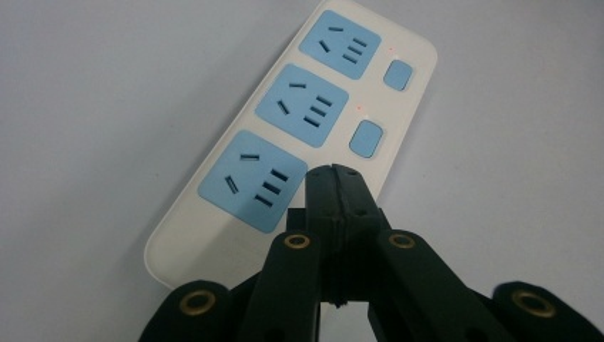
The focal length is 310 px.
* **camera depth of pixel [449, 148]:** 17.6 centimeters
* **depth reading for pixel [141, 185]:** 14.7 centimeters
* **3D distance between the strip @ [299, 120] and pixel [299, 167]:** 2.2 centimeters
